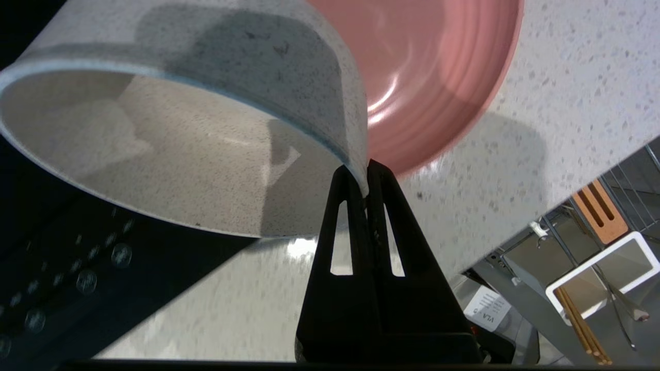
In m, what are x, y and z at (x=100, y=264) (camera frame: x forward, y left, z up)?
(0.205, 0.141, -0.045)

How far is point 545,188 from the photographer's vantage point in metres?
0.210

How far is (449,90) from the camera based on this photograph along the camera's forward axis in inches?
7.63

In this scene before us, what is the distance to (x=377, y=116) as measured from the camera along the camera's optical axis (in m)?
0.200

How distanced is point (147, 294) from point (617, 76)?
1.043ft

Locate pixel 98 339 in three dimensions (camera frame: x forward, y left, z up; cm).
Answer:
(21.6, 15.0, -9.7)

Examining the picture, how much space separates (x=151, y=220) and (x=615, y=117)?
29.0 centimetres

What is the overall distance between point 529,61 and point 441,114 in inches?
2.47

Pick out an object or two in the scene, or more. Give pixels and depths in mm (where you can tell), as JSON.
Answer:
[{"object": "cream speckled bowl", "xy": [170, 155]}, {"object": "pink plate", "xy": [433, 72], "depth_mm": 194}, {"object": "chopsticks", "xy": [579, 325]}, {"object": "fork", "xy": [625, 329]}]

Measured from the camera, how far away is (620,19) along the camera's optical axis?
192 millimetres

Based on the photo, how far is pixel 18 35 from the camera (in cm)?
19.2

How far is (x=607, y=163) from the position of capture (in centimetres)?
20.7

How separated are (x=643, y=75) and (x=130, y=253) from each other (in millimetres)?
329

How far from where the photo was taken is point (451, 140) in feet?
0.607

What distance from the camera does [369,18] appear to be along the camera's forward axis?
7.42 inches
